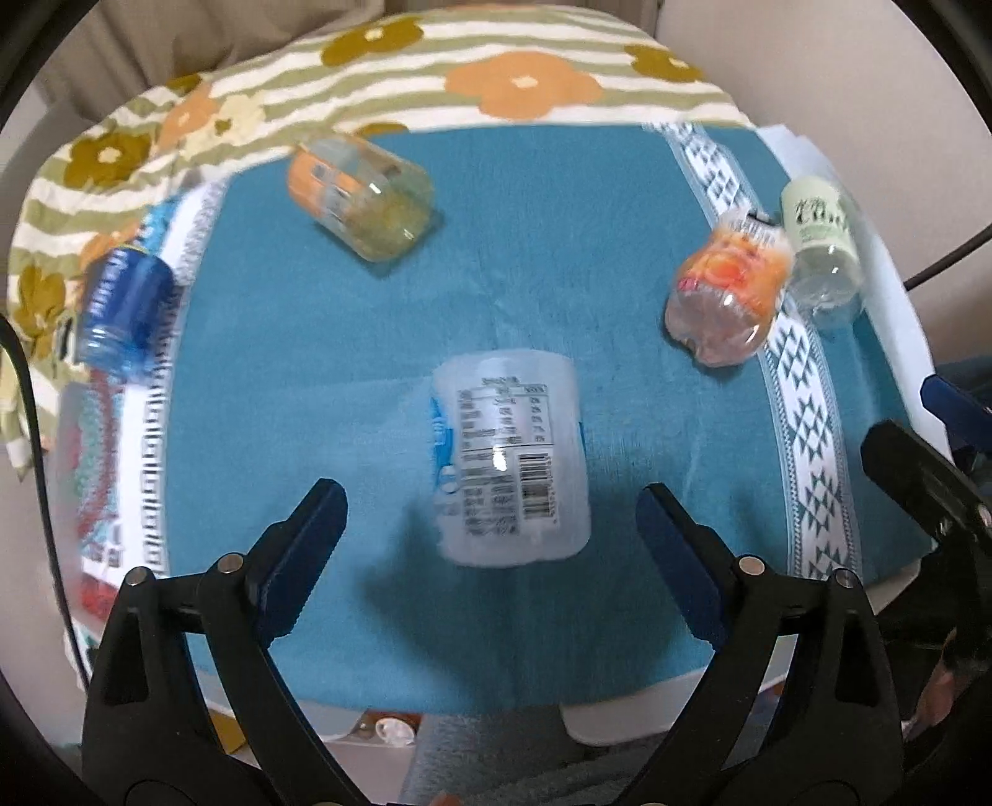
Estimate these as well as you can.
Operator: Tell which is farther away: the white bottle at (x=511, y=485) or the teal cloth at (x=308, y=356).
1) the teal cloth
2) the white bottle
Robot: 1) the teal cloth
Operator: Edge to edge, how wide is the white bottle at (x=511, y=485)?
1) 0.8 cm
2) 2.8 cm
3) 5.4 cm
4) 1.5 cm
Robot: 3) 5.4 cm
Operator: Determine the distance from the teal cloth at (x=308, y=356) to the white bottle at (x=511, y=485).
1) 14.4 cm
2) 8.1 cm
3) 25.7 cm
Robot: 1) 14.4 cm
